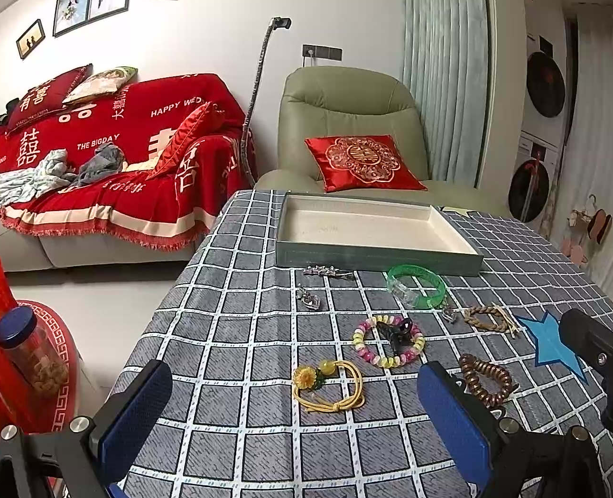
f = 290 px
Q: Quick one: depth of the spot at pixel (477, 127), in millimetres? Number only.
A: 1176
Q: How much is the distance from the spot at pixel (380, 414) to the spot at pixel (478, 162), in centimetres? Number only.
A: 148.0
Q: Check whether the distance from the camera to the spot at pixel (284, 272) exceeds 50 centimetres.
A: nope
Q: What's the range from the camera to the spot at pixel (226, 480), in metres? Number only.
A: 0.136
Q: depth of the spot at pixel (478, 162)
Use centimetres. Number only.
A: 127.0
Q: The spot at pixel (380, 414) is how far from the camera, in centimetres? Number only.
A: 18.7
